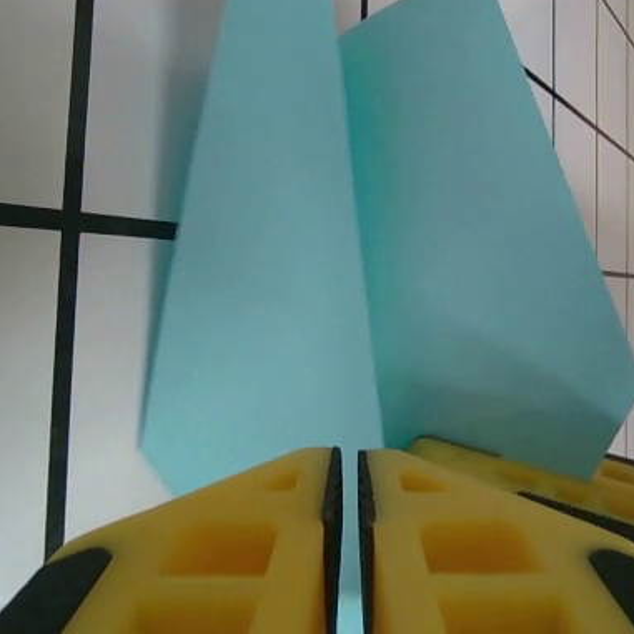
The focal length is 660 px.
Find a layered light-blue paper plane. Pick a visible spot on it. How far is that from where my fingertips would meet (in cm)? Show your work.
Where the fingertips would meet: at (351, 478), depth: about 9.4 cm
Layered light-blue paper plane: at (386, 277), depth: about 16.4 cm
Ahead = object depth - fingertip depth = 16.4 - 9.4 = 7.0 cm
Right of the fingertips: about 1.0 cm
Down from the fingertips: about -2.5 cm
Distance = sqrt(ahead^2 + right^2 + down^2) = sqrt(7.0^2 + 1.0^2 + (-2.5)^2) = 7.5 cm
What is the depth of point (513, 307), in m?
0.154
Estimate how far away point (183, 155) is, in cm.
14.9
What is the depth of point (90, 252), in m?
0.129
